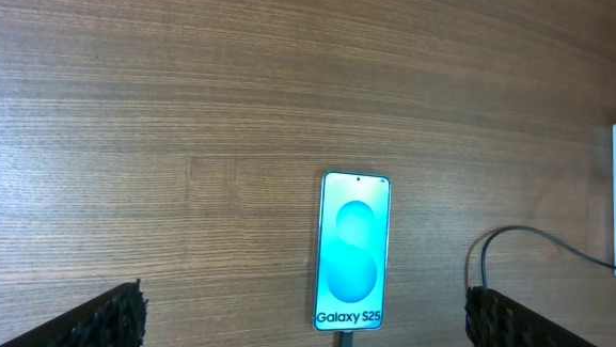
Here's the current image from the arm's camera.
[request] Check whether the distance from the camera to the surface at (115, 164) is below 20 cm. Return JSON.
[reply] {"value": false}
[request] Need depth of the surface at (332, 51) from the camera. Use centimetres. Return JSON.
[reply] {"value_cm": 34.3}
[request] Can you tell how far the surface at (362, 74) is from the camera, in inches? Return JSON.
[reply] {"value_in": 13.8}
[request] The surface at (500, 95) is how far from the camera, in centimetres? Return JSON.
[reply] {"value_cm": 40.4}
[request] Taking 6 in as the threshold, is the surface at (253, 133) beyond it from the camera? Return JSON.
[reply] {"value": true}
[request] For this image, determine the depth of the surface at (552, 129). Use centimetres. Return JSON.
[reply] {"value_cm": 42.7}
